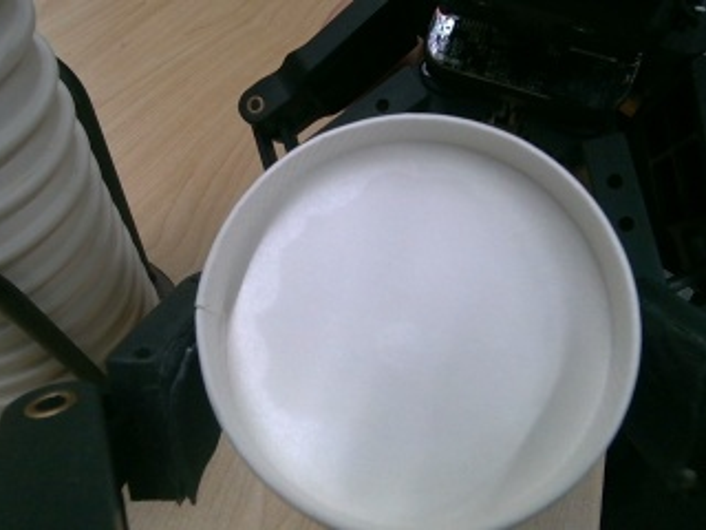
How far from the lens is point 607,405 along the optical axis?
6.7 cm

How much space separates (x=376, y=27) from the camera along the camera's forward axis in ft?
0.384

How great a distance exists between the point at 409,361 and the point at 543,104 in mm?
69

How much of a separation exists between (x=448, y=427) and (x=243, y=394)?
0.031 m

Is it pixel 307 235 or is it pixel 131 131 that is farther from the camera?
pixel 131 131

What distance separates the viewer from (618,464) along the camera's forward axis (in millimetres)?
221

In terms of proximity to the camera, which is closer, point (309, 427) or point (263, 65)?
point (309, 427)

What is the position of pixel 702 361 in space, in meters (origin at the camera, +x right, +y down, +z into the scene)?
(0.047, 0.013, 0.062)

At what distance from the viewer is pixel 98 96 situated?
13.17 inches

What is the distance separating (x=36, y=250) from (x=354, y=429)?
0.346ft

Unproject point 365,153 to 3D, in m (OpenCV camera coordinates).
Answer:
(0.002, -0.018, 0.078)

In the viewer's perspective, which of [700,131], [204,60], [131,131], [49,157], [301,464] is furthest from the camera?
[204,60]

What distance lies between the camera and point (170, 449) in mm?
71

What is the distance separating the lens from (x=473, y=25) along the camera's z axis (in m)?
0.104

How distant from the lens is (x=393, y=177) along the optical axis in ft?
0.254

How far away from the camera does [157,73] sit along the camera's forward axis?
1.164ft

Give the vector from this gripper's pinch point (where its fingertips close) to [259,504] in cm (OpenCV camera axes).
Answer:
(-5.0, 9.0, 8.1)

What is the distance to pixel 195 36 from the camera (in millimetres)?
388

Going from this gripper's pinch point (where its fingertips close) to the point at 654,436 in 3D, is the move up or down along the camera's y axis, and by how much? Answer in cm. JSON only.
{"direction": "down", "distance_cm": 1.9}

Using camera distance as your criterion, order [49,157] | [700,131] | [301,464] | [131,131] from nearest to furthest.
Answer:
[301,464], [700,131], [49,157], [131,131]

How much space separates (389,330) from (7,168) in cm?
9.8

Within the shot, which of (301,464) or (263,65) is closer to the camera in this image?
(301,464)

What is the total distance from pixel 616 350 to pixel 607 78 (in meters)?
0.063

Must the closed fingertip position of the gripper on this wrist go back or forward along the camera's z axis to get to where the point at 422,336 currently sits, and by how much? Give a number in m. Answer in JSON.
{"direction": "back", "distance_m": 0.039}

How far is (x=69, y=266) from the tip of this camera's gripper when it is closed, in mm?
99

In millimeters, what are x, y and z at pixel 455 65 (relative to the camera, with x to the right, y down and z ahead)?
(23, -45, 107)
